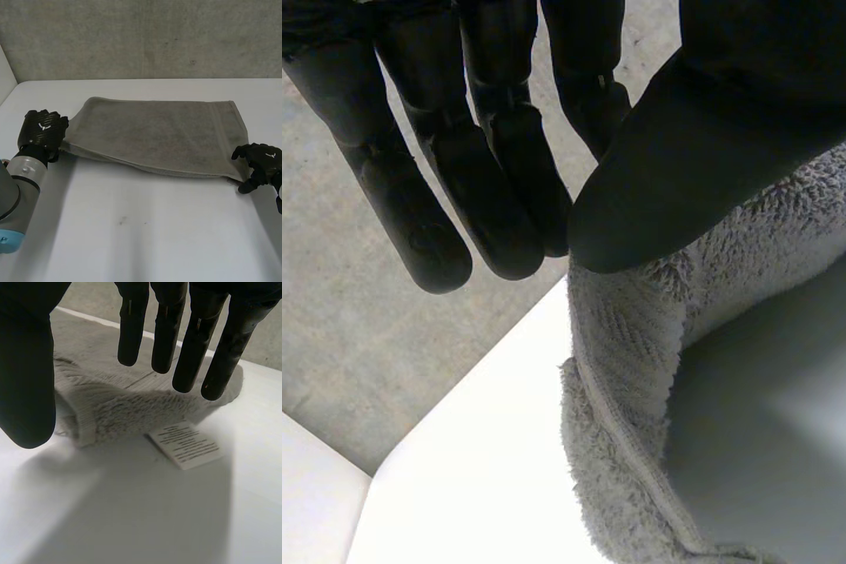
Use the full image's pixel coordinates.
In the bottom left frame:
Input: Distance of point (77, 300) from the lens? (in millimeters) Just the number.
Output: 712
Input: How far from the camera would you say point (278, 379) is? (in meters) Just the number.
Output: 0.507
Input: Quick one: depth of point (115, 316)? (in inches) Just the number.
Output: 27.0
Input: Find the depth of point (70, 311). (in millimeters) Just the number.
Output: 708
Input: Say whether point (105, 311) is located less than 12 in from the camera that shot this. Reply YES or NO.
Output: NO
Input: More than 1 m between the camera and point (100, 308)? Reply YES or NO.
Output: NO
